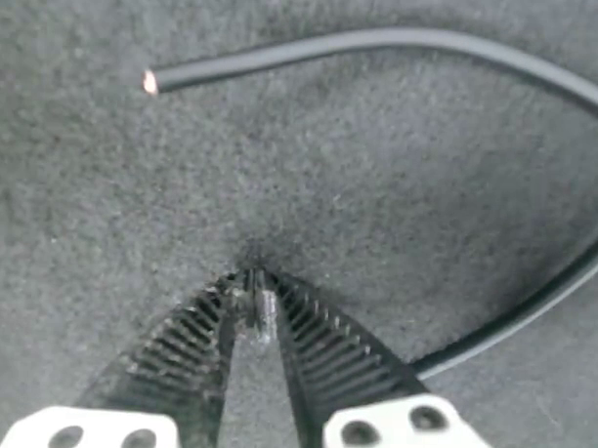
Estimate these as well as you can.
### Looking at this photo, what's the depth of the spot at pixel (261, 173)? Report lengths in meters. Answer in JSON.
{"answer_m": 0.098}

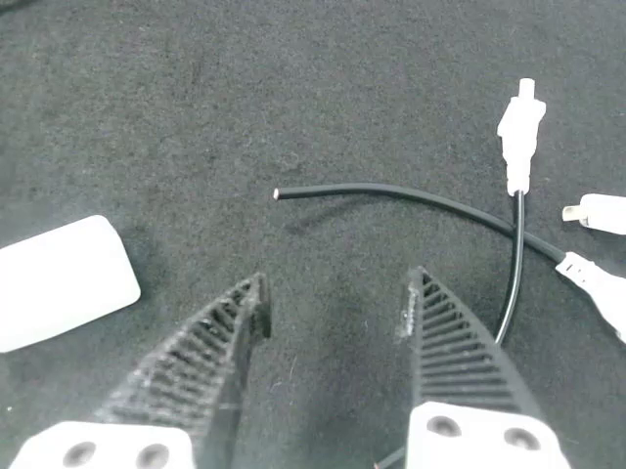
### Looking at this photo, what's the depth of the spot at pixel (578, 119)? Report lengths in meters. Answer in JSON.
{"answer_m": 0.223}

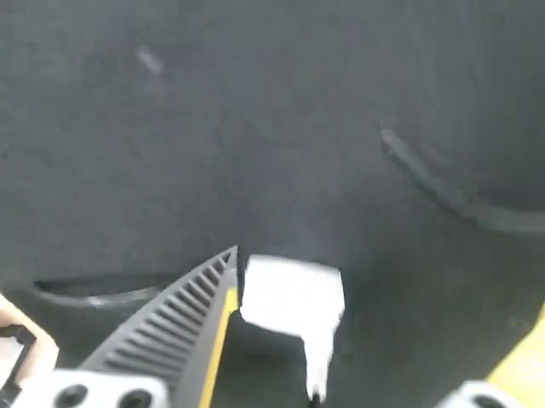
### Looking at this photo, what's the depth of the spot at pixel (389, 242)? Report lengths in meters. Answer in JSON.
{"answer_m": 0.194}

